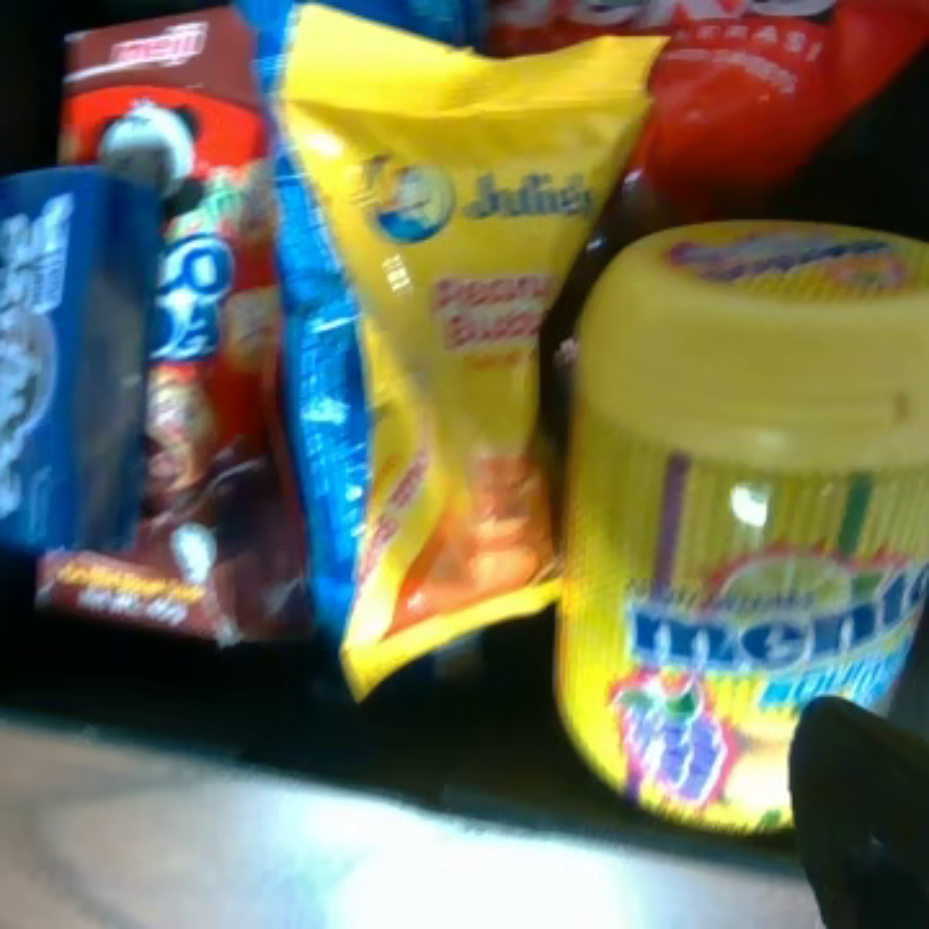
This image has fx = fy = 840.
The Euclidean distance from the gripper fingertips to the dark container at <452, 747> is 8 cm.
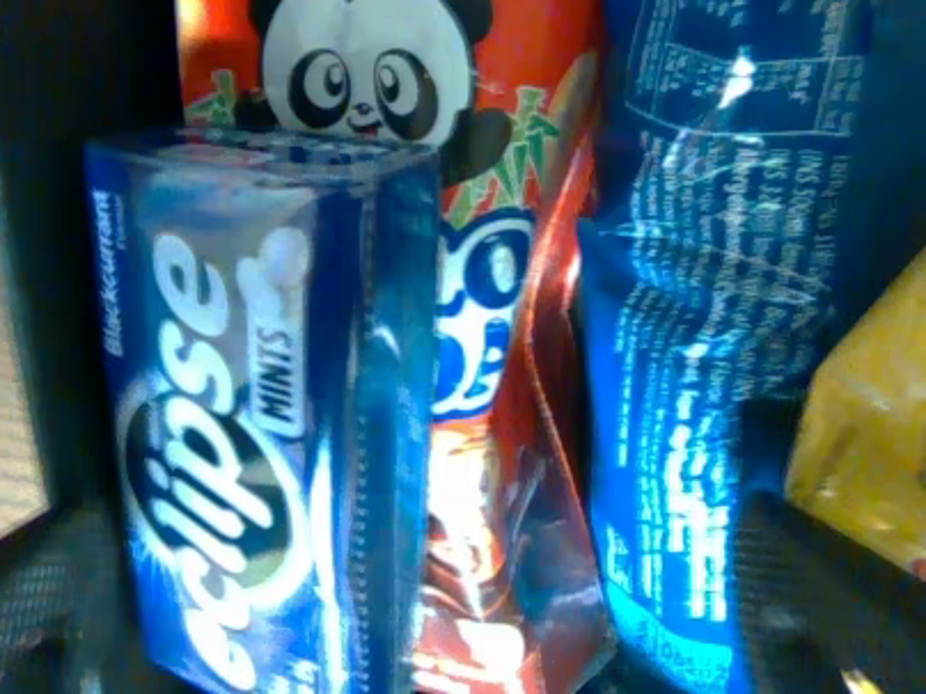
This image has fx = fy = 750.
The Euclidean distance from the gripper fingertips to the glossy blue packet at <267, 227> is 5 cm.
